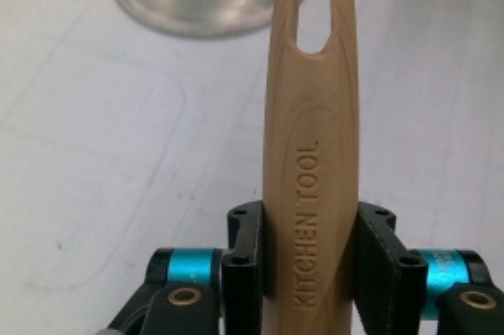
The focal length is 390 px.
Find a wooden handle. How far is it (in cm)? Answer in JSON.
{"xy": [310, 112], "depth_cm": 8.0}
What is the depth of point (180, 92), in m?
0.24
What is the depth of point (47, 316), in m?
0.18
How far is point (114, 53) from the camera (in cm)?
24.9
